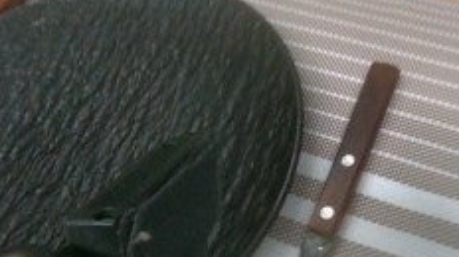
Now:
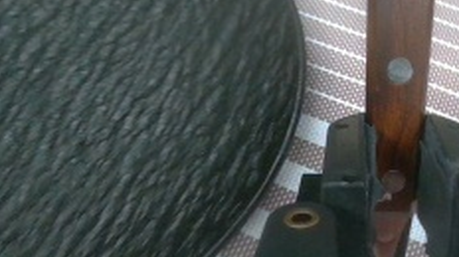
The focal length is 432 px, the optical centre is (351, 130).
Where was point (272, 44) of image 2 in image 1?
[274, 96]
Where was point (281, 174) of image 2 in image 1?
[289, 208]
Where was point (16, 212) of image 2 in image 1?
hidden
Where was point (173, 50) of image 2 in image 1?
[194, 108]
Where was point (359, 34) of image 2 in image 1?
[354, 79]
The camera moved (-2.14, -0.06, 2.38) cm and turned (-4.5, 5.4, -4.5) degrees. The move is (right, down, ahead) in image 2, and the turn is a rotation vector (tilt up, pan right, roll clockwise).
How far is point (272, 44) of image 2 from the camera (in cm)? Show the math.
In image 1: (274, 96)
Lens distortion: small
Without the rotation = (274, 96) rotated by (4.5, -5.4, 4.5) degrees = (235, 53)
Shift in x = 235 - 272 = -37 px
Pixels from centre = 235 - 351 = -116 px
Depth = (focal length · move right - pixels from centre · move ahead) / shift = (432 · (-2.14) - (-116) · 2.38) / (-37) = (-924.48 - (-276.08)) / (-37) = -648.4 / (-37) = 17.5 cm
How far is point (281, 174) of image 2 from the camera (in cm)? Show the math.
In image 1: (289, 208)
Lens distortion: small
Without the rotation = (289, 208) rotated by (4.5, -5.4, 4.5) degrees = (243, 168)
Shift in x = 243 - 281 = -38 px
Pixels from centre = 243 - 351 = -108 px
Depth = (focal length · move right - pixels from centre · move ahead) / shift = (432 · (-2.14) - (-108) · 2.38) / (-38) = (-924.48 - (-257.04)) / (-38) = -667.44 / (-38) = 17.6 cm
